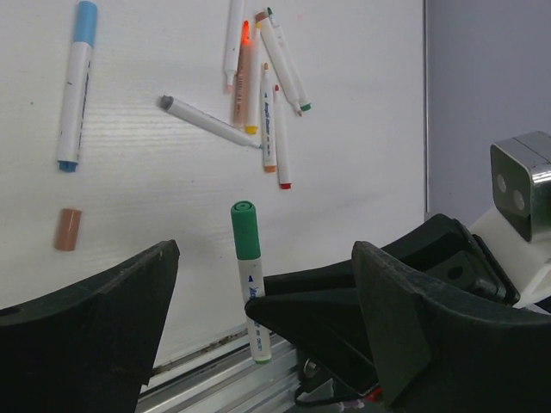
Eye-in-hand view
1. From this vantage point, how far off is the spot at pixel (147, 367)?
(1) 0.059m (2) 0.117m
(2) 0.117m
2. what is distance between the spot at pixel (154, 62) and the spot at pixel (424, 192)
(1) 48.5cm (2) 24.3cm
(1) 48.5cm
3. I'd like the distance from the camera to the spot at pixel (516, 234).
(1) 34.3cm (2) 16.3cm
(2) 16.3cm
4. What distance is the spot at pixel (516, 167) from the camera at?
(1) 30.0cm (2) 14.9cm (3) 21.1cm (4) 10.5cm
(2) 14.9cm
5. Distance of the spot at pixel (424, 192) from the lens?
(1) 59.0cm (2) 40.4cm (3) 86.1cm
(1) 59.0cm
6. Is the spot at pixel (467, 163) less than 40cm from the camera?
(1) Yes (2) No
(2) No
